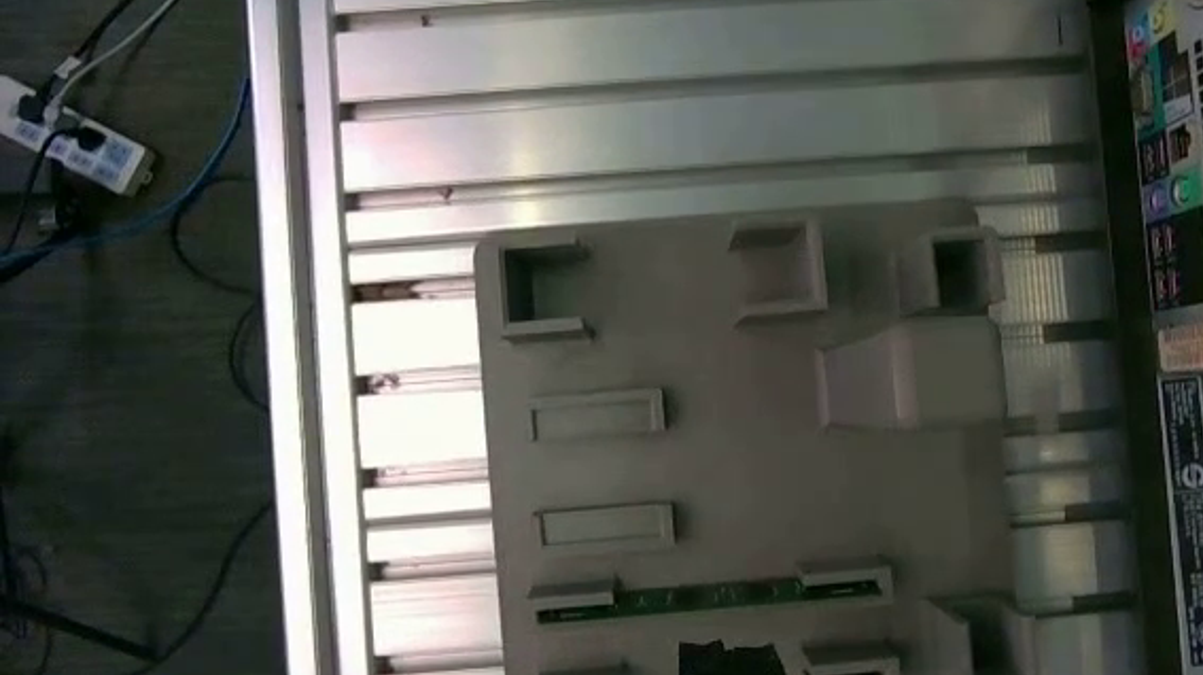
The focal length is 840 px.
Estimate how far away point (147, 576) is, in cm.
116.6
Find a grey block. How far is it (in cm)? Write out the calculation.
Pixel: (926, 372)
Edges: (906, 322), (915, 427)
Size in pixels = √((915 − 906)² + (427 − 322)²) = 105 px
Physical size ≈ 2.8 cm
Distance from the camera = focal length × physical size ÷ size in pixels = 840 × 2.8 ÷ 105 = 22.4 cm
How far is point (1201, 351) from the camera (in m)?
0.320
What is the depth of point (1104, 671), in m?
0.362
